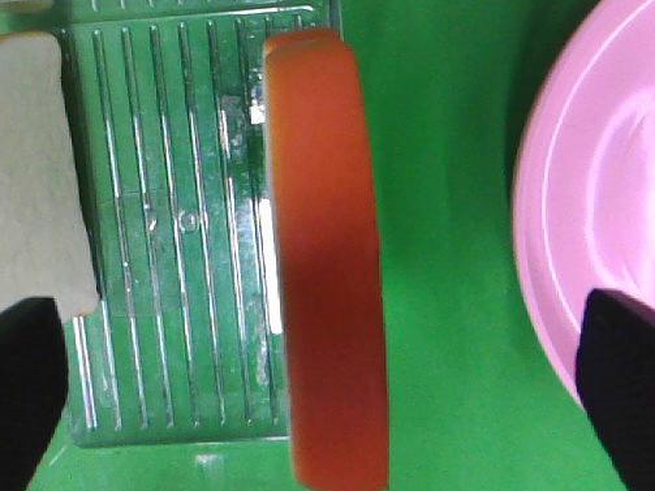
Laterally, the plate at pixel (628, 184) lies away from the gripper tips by 10.9 centimeters to the right.
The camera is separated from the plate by 22.6 centimeters.
